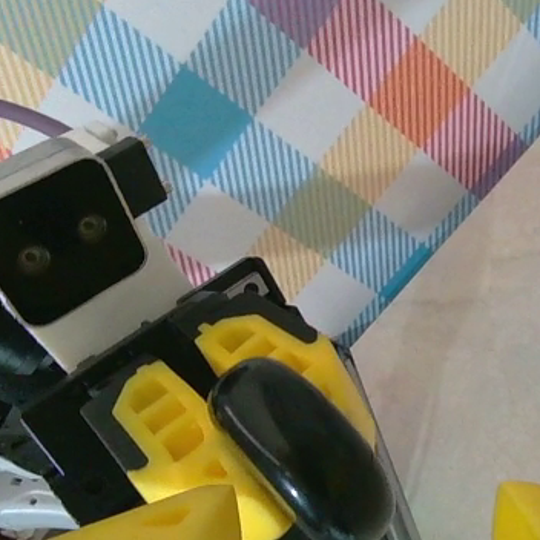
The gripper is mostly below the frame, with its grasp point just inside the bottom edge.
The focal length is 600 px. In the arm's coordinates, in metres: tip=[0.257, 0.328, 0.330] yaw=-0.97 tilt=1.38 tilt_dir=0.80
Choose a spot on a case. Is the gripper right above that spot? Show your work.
Case: at (302, 454)
Going straight down, the gripper lands: right of the image
Offset right in the image ~ -0.016 m
Offset up in the image ~ 0.017 m
Image right, in the arm's axes = (cos(yaw), sin(yaw)) = (cos(-0.97), sin(-0.97)) = (0.565, -0.825)
Image up, in the arm's axes = (-sin(yaw), cos(yaw)) = (0.825, 0.565)
Move = offset right * image right + offset up * image up = -0.016 * (0.565, -0.825) + 0.017 * (0.825, 0.565) = (0.005, 0.023) m
Target = tip + move = (0.257, 0.328) + (0.005, 0.023) = (0.262, 0.351) m
Length of the move = sqrt(0.005**2 + 0.023**2) = 0.024 m
Lined up (within 0.02 m)? 0.024 >= 0.02, so no
